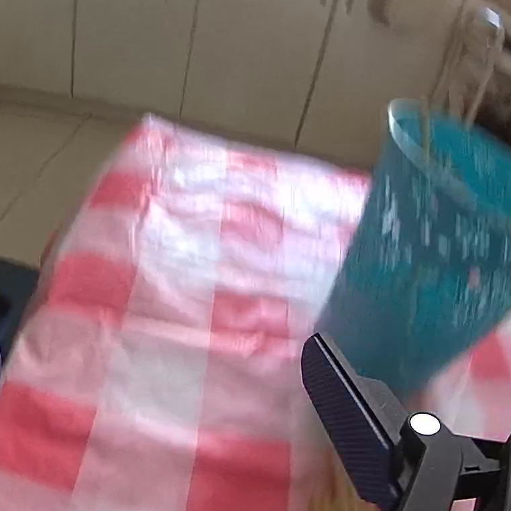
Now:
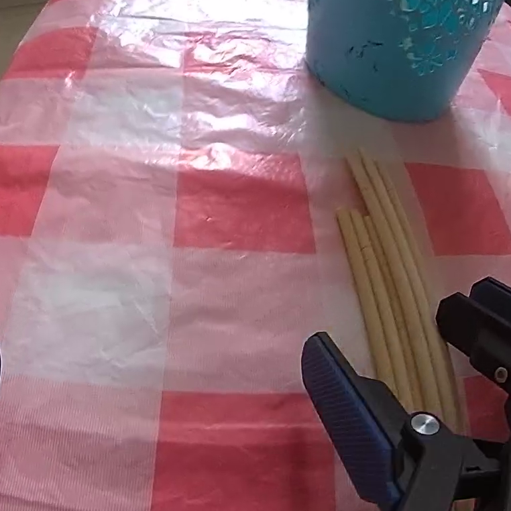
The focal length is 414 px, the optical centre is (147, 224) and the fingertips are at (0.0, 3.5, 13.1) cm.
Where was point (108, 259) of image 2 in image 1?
out of view
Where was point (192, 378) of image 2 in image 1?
out of view
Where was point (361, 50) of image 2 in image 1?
[364, 339]
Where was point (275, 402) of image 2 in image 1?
out of view
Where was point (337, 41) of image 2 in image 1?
[347, 329]
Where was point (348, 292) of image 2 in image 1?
out of view
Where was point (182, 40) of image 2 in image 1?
[212, 298]
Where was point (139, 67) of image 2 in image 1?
[170, 322]
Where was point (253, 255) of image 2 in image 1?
out of view
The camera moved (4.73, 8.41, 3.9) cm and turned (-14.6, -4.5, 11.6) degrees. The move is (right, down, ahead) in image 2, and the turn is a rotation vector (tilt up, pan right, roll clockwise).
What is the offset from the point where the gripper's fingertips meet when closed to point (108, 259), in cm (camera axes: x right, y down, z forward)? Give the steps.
Match in image 1: out of view, so can't triangulate
Depth by eye ≈ 15.7 cm
Right of the camera = (x - centre x) * depth / focal length = (108 - 147) * 15.7 / 414 = -1.5 cm
Down from the camera = (y - centre y) * depth / focal length = (259 - 224) * 15.7 / 414 = 1.3 cm
From the fingertips = (right, down, depth) - fingertips = (-1.5, 1.3, 15.7) - (0.0, 3.5, 13.1) = (-1.5, -2.2, 2.6) cm
Is that point where the fingertips would close? no
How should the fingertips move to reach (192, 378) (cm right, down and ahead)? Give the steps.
Match in image 1: out of view, so can't triangulate
Depth by eye ≈ 12.8 cm
Right of the camera ≈ 1.5 cm
Down from the camera ≈ 5.0 cm
From the fingertips = (right, down, depth) - fingertips = (1.5, 5.0, 12.8) - (0.0, 3.5, 13.1) = (1.5, 1.5, -0.3) cm
Is that point where the fingertips would close? maybe
